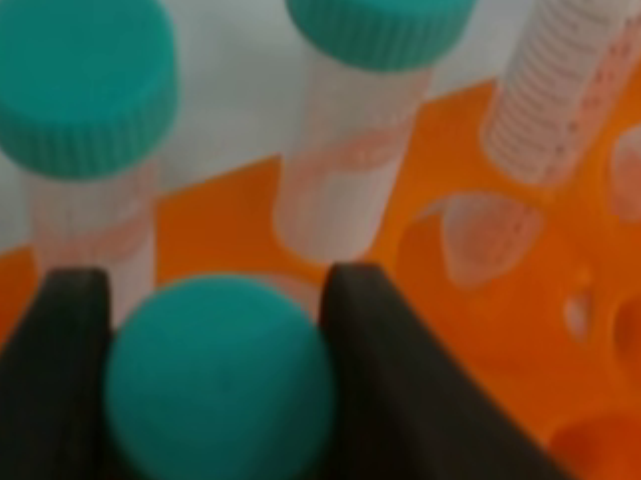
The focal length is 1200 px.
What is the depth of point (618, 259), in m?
0.177
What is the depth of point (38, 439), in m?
0.088
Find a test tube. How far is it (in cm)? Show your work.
Pixel: (217, 399)
Edge pixels: (104, 404), (333, 404)
Apparent span = 333 − 104 = 229 px
Actual span ≈ 2.0 cm
Distance = focal length × actual span ÷ apparent span = 1200 × 2.0 ÷ 229 = 10.5 cm
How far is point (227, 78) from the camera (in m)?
0.252
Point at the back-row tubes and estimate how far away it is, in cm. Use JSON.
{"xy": [76, 78], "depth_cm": 11.1}
